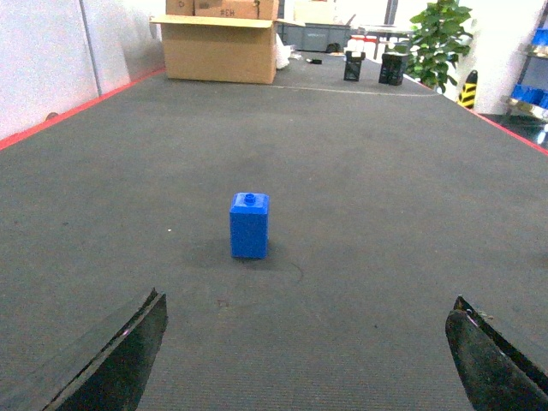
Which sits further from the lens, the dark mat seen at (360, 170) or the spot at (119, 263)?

It's the dark mat seen at (360, 170).

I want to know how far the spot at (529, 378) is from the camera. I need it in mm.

70 mm from the camera.

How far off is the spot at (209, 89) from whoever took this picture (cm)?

132.7 cm or so.

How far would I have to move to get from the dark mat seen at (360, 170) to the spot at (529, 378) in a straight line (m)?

0.661 m or so.

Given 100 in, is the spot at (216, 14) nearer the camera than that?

yes

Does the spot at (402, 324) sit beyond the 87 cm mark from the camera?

no

